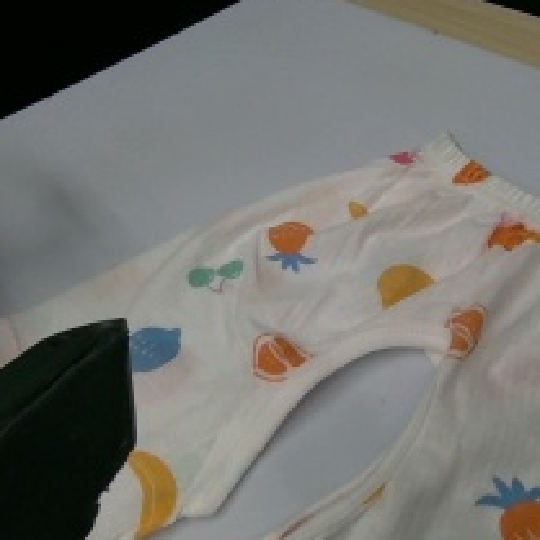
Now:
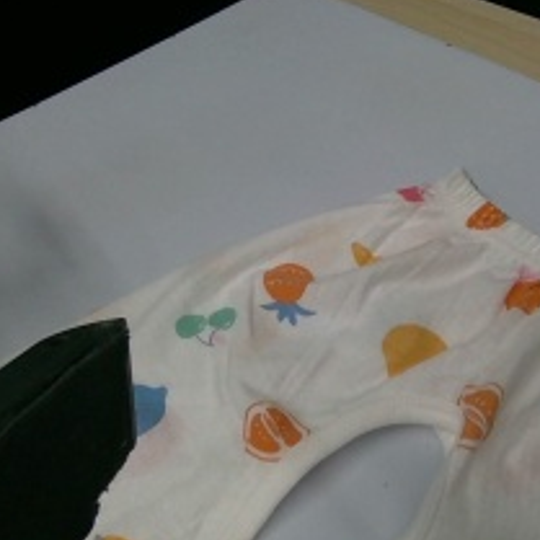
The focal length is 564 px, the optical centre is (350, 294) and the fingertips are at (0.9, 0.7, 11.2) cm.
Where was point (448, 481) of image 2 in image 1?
[438, 385]
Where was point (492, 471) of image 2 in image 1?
[477, 379]
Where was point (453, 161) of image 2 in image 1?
[440, 128]
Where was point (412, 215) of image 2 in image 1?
[403, 176]
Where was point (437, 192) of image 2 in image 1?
[426, 155]
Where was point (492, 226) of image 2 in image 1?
[476, 181]
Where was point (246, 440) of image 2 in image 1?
[255, 366]
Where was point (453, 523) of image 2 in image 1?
[443, 420]
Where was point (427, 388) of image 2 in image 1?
[418, 316]
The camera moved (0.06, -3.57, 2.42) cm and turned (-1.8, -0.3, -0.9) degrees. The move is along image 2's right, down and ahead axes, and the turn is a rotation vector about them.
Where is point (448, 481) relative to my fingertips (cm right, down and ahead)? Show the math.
Same point in image 1: (438, 385)
Lens distortion: small
Corrected for the turn = (438, 385) rotated by (1.8, 0.3, 0.9) degrees = (439, 368)
Shift in y = 368 - 481 = -113 px
Pixels from centre = 368 - 294 = 74 px
Depth = (focal length * move down - pixels from centre * move ahead) / shift = (564 * (-3.57) - 74 * 2.42) / (-113) = (-2013.48 - 179.08) / (-113) = -2192.56 / (-113) = 19.4 cm
Right of the camera = (x - centre x) * depth / focal length = (448 - 350) * 19.4 / 564 = 3.4 cm
Down from the camera = (y - centre y) * depth / focal length = (481 - 294) * 19.4 / 564 = 6.4 cm
From the fingertips = (right, down, depth) - fingertips = (3.4, 6.4, 19.4) - (0.9, 0.7, 11.2) = (2.5, 5.7, 8.2) cm
Would closing now pinch that exact spot? no
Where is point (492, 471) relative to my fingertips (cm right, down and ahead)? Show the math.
Same point in image 1: (477, 379)
Lens distortion: small
Corrected for the turn = (477, 379) rotated by (1.8, 0.3, 0.9) degrees = (478, 363)
Shift in y = 363 - 471 = -108 px
Pixels from centre = 363 - 294 = 69 px
Depth = (focal length * move down - pixels from centre * move ahead) / shift = (564 * (-3.57) - 69 * 2.42) / (-108) = (-2013.48 - 166.98) / (-108) = -2180.46 / (-108) = 20.2 cm
Right of the camera = (x - centre x) * depth / focal length = (492 - 350) * 20.2 / 564 = 5.1 cm
Down from the camera = (y - centre y) * depth / focal length = (471 - 294) * 20.2 / 564 = 6.3 cm
From the fingertips = (right, down, depth) - fingertips = (5.1, 6.3, 20.2) - (0.9, 0.7, 11.2) = (4.2, 5.6, 9.0) cm
Would closing now pinch that exact spot? no
